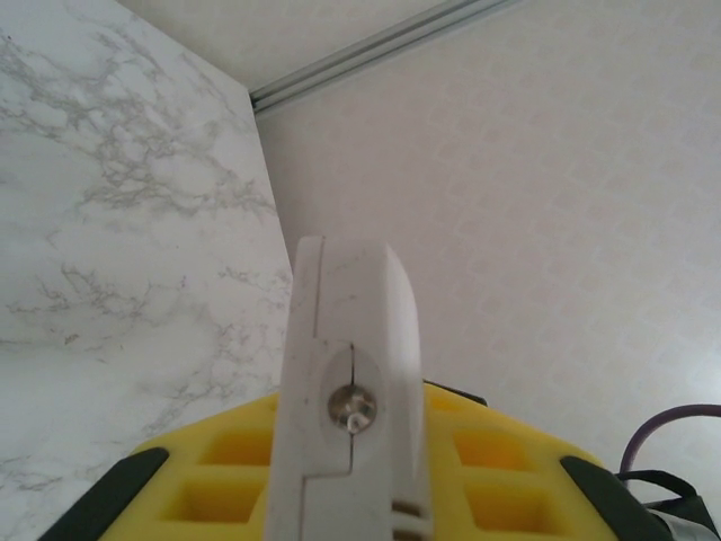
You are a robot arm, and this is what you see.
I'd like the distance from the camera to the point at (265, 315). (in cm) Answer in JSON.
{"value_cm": 64.5}
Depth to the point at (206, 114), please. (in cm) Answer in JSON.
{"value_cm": 64.1}
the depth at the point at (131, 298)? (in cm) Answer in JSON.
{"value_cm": 43.0}
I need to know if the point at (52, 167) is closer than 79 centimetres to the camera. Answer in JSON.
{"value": true}
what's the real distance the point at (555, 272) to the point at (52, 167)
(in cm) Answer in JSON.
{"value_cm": 65.7}
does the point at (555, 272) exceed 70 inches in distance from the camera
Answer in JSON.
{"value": false}
